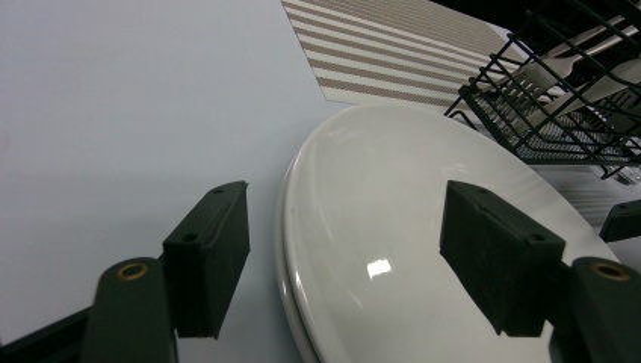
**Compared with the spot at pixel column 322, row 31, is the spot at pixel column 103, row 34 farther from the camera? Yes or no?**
No.

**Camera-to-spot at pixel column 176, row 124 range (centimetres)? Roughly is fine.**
That's 16 cm.

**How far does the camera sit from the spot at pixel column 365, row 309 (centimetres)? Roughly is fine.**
Its depth is about 13 cm.

